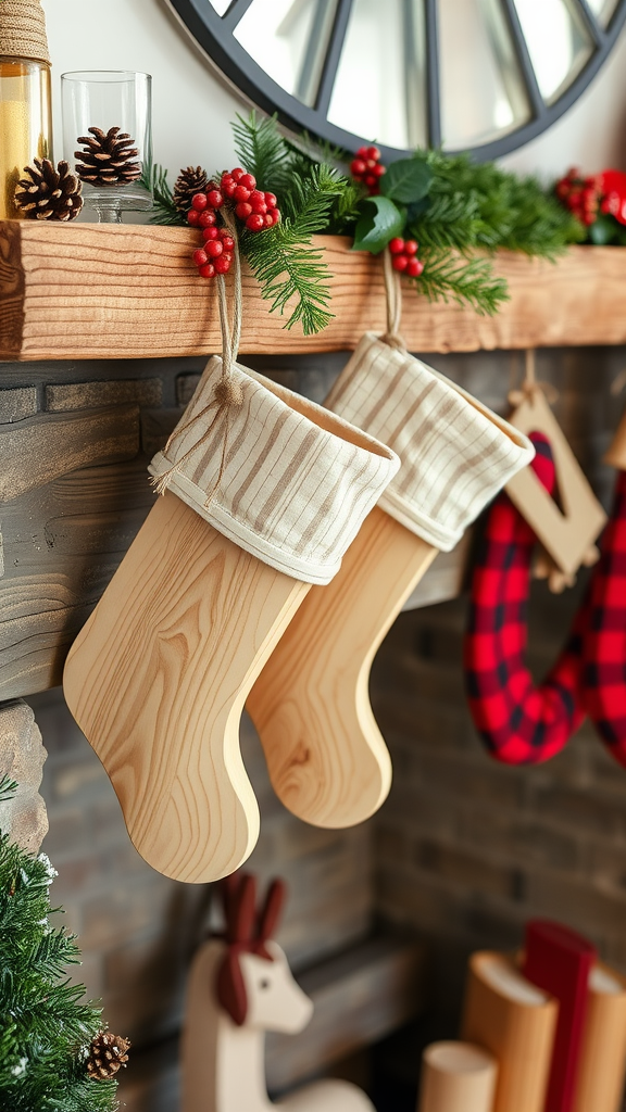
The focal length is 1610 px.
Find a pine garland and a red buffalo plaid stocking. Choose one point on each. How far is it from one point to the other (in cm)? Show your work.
Pine garland: pixel (421, 215), depth ≈ 138.6 cm
Red buffalo plaid stocking: pixel (504, 642), depth ≈ 168.3 cm
Gap across the image ≈ 39.9 cm
Depth gap = 168.3 - 138.6 = 29.7 cm
Straight-line distance = √(gap across the image² + depth gap²) = √(39.9² + 29.7²) = 49.7 cm
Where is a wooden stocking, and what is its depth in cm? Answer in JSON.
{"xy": [215, 613], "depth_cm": 124.6}
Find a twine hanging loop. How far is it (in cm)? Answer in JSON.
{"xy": [227, 382], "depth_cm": 123.0}
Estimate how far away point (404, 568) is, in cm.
137.6
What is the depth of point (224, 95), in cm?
136.2
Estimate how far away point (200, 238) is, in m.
1.23
